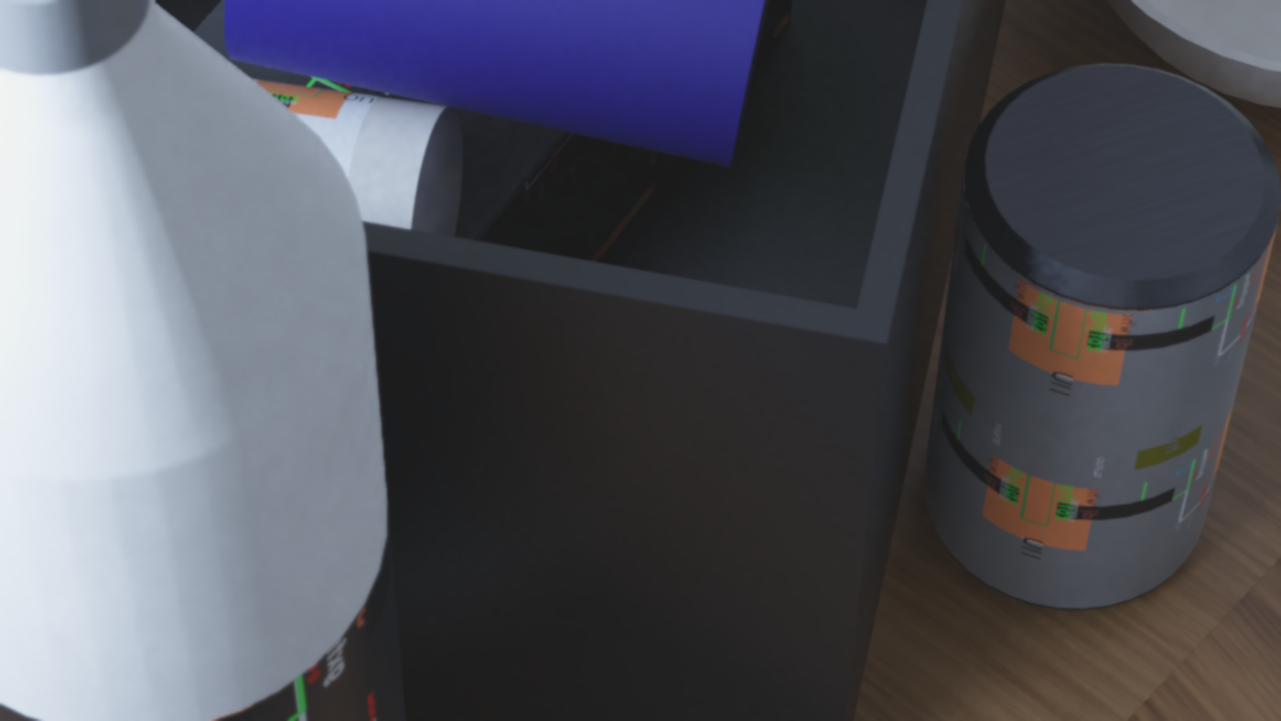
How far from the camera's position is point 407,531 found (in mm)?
740

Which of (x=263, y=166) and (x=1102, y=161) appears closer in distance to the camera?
(x=263, y=166)

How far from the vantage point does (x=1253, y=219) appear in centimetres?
73.4

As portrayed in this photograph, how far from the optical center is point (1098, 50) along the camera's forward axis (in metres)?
0.924

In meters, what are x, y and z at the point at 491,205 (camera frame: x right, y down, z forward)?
(-0.034, -0.035, 0.805)

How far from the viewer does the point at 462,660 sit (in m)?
0.776

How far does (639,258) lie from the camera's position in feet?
2.879

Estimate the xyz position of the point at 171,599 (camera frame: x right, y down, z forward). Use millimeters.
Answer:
(-78, 40, 590)

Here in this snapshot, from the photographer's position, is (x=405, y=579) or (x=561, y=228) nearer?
(x=405, y=579)

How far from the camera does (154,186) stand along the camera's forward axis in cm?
54.3

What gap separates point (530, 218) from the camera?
82.2 cm

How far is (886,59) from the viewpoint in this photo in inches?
36.11

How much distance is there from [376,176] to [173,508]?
0.644 feet

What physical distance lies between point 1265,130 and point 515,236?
0.210 m

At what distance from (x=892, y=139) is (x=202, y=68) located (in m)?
0.372

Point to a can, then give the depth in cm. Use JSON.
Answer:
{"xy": [1095, 331], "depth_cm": 73.3}

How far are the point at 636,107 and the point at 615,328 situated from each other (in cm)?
9.1

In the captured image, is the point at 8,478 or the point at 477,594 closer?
the point at 8,478
